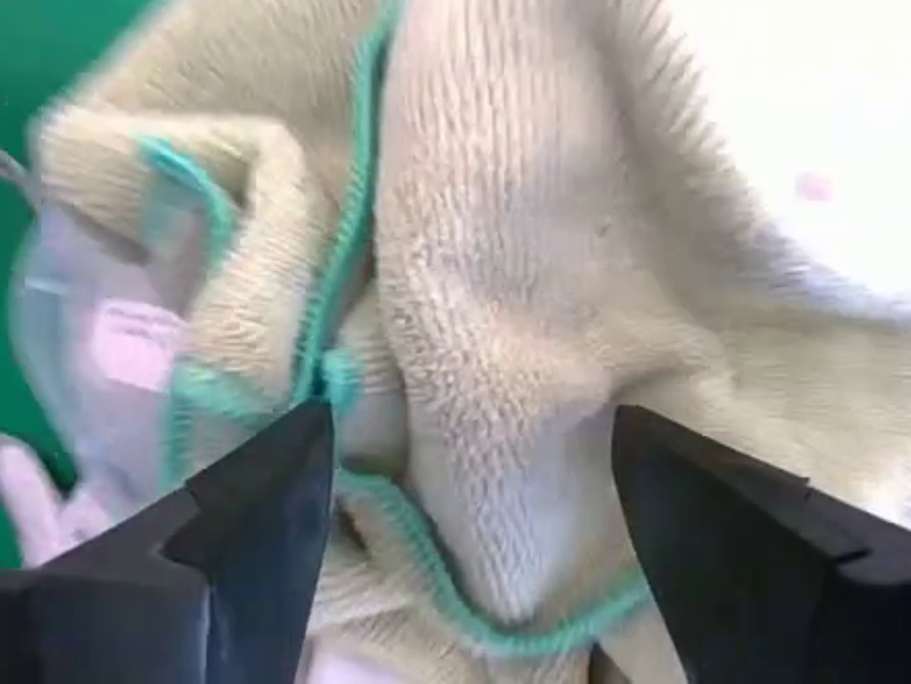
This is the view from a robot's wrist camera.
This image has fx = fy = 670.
Input: How big is the gap between the gripper tips and the towel at (585,122)?
Output: 0.050 m.
